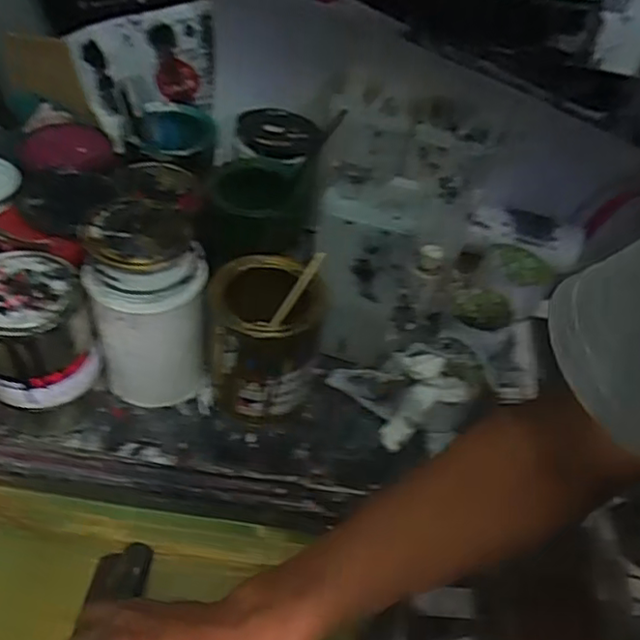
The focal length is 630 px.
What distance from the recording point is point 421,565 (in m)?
0.382

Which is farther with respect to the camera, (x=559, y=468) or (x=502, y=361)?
(x=502, y=361)

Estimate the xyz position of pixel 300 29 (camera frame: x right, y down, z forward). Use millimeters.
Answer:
(-23, -296, 697)

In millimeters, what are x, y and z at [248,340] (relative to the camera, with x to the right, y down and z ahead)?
(-64, 20, 559)

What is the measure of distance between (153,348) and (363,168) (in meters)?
0.338

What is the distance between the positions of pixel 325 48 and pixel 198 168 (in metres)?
0.183

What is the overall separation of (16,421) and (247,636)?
0.384 m

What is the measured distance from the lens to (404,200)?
621 millimetres

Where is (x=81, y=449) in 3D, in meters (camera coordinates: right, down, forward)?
(-0.239, 0.130, 0.603)

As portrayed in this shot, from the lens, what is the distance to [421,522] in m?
0.387

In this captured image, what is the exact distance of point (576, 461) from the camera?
39.3 centimetres

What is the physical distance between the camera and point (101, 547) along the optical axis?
0.506 meters

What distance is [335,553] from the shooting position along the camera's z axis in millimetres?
377

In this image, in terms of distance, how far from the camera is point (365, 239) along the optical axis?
0.608 metres

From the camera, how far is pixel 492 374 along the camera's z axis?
732 millimetres

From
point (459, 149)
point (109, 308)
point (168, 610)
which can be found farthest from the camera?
point (459, 149)

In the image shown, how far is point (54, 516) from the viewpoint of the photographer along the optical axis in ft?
1.727

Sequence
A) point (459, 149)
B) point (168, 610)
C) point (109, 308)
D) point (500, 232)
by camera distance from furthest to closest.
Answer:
1. point (500, 232)
2. point (459, 149)
3. point (109, 308)
4. point (168, 610)

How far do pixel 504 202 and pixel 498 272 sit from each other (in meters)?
0.090

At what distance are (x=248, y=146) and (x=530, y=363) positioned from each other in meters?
0.419

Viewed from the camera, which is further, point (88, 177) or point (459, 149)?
point (459, 149)

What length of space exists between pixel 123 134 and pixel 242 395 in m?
0.345

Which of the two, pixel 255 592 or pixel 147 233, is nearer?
pixel 255 592
